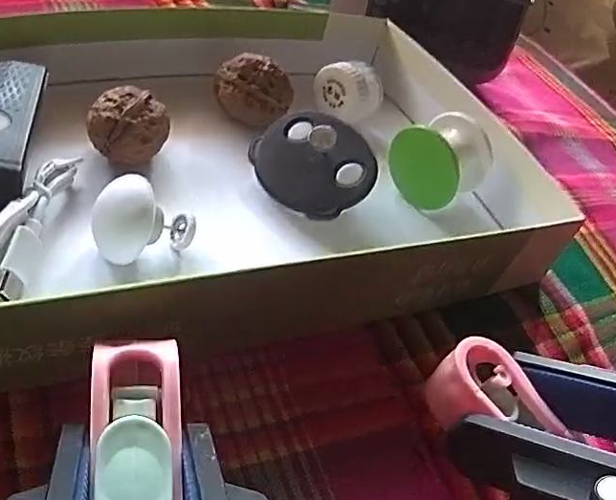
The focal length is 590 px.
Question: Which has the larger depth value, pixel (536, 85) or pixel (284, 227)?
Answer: pixel (536, 85)

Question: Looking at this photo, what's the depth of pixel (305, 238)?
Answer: 20cm

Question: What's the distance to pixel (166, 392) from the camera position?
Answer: 11cm

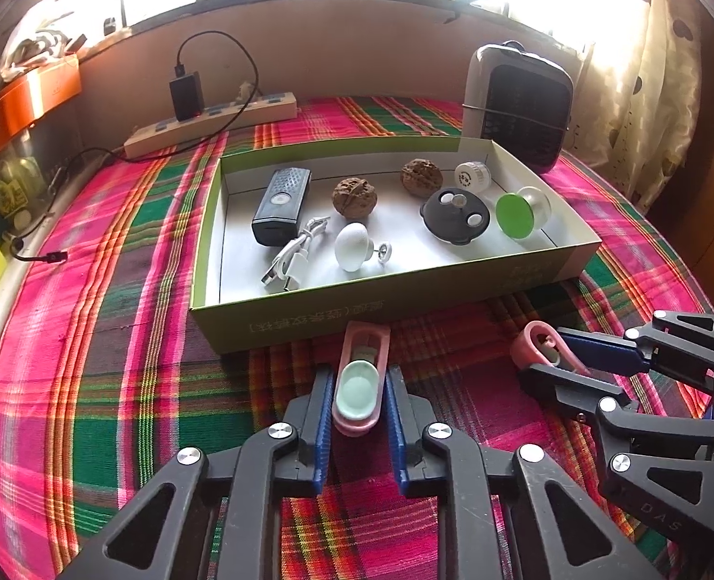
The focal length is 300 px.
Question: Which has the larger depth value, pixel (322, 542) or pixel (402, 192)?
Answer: pixel (402, 192)

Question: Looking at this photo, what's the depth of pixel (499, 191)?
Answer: 24cm

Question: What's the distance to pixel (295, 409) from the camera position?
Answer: 9cm

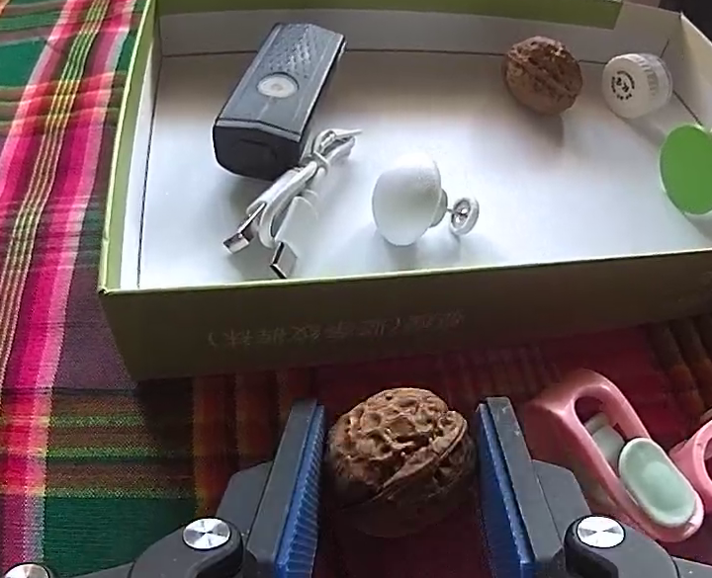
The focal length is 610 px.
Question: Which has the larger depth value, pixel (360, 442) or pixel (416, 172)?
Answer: pixel (416, 172)

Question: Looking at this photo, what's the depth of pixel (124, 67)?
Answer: 22cm

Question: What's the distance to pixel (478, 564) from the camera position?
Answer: 13cm

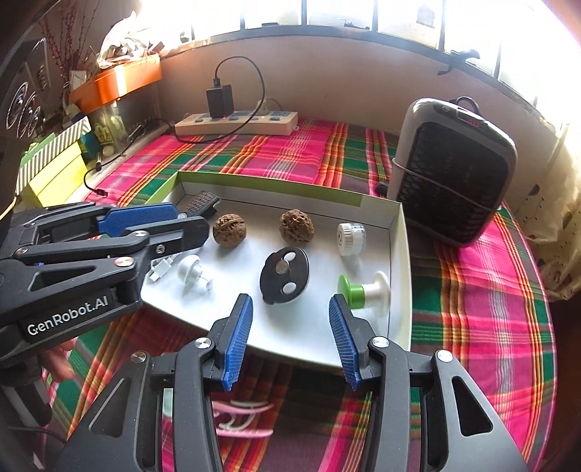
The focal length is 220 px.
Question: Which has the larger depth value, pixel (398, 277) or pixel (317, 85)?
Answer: pixel (317, 85)

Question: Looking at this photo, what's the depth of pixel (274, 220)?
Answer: 22cm

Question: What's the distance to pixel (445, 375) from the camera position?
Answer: 5cm

